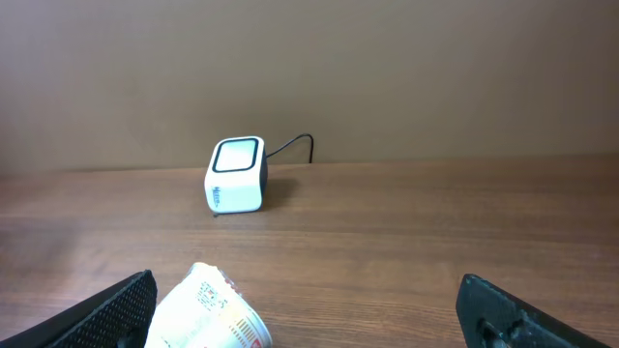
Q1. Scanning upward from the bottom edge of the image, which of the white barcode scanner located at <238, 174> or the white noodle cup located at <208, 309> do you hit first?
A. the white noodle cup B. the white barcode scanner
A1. A

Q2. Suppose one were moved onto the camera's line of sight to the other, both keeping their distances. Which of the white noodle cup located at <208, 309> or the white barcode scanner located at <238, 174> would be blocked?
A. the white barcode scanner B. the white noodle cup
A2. A

